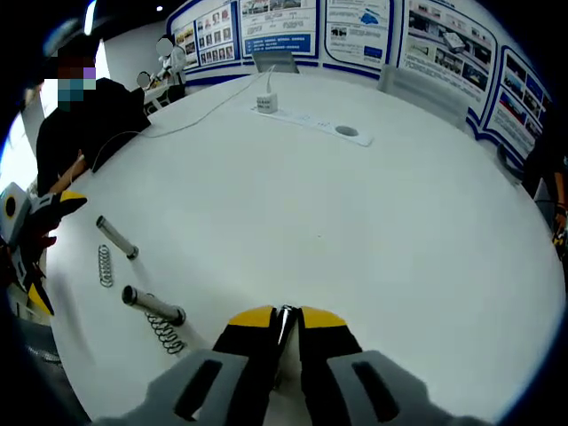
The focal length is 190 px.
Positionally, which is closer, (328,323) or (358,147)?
(328,323)

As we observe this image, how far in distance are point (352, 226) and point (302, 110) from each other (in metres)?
0.304

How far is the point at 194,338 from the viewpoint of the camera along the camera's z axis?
10.4 cm

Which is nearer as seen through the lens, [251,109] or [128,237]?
[128,237]

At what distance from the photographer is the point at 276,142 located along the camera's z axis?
0.260 m

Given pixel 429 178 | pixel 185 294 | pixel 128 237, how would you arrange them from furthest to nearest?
pixel 429 178, pixel 128 237, pixel 185 294

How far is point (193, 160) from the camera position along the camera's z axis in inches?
9.45

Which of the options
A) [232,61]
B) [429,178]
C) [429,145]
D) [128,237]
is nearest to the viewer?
[128,237]

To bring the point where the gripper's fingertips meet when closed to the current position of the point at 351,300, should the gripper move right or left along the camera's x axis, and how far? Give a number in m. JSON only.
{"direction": "right", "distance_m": 0.044}

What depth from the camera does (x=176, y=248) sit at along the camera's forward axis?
0.152m

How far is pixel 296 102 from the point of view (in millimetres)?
392

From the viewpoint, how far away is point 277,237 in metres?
0.160

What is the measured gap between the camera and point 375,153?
248 mm

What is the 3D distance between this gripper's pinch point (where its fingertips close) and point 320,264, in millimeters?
39

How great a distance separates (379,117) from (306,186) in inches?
12.82

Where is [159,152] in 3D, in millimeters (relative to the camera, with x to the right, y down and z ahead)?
(-236, -122, 270)

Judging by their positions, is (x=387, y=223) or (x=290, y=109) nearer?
(x=387, y=223)

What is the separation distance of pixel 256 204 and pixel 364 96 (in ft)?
1.889

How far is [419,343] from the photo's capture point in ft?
0.309

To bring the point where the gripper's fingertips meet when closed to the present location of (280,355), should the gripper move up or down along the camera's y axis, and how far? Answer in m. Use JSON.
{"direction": "down", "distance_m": 0.029}

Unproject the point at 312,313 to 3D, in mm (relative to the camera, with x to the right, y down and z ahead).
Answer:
(15, 55, 97)

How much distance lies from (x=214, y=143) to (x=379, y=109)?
429mm

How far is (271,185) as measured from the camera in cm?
20.1

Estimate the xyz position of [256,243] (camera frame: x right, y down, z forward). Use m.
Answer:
(-0.026, 0.021, 0.156)

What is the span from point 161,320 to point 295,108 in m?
0.427

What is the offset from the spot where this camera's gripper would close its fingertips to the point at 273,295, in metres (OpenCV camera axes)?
(-0.014, -0.006, 0.003)

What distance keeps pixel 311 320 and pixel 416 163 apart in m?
0.284
